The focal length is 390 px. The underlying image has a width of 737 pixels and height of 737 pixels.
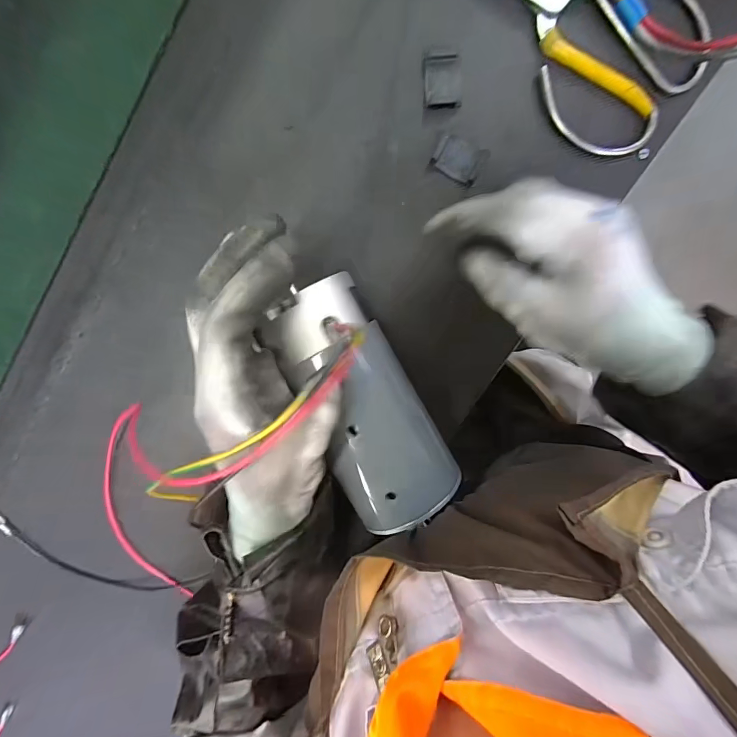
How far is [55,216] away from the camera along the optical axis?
304mm

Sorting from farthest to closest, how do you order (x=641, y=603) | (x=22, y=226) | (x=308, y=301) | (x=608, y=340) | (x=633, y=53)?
(x=22, y=226) → (x=633, y=53) → (x=308, y=301) → (x=608, y=340) → (x=641, y=603)

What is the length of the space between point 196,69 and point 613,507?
38.7 centimetres

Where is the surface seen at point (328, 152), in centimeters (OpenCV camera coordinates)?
(-3.0, -16.0, 28.8)

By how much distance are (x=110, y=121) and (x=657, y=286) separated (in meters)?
0.386

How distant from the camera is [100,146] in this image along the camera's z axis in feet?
0.974

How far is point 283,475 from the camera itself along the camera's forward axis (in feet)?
0.582

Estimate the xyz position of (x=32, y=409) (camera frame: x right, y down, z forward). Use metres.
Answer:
(-0.287, 0.035, 0.332)

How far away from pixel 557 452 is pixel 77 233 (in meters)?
0.391

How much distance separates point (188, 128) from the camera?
29.0cm

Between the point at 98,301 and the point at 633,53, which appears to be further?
the point at 98,301

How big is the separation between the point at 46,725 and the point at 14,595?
17.2cm

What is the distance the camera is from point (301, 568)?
0.772ft

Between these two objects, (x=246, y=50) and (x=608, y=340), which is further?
(x=246, y=50)

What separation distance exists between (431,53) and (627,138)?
0.505 ft

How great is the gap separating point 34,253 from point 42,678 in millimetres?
488

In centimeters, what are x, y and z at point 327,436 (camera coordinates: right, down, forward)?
(-2.0, 3.3, 18.9)

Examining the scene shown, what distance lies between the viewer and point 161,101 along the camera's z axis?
0.290 metres

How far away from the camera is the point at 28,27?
0.951 ft

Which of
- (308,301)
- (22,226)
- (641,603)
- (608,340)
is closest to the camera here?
(641,603)

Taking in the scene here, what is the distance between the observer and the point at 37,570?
1.431 ft

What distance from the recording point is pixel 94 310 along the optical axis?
1.052 ft

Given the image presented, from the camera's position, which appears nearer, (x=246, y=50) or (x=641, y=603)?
(x=641, y=603)
